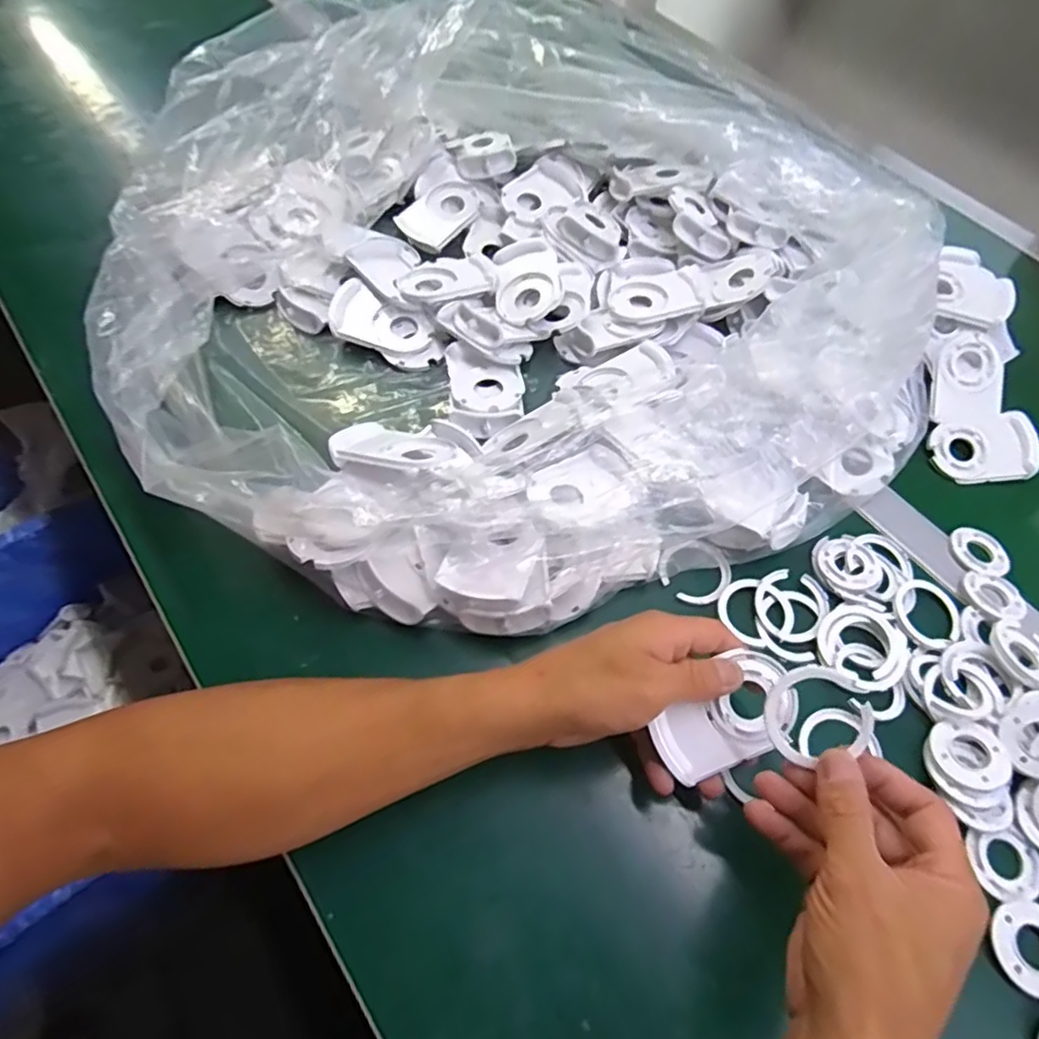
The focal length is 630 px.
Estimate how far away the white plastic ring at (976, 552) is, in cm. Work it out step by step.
Edge pixels: (952, 553), (1007, 553)
Actual size ≈ 4.2 cm
Size in the image = 1007 - 952 = 55 px
Depth = focal length * actual size / size in the image = 630 * 4.2 / 55 = 48.1 cm
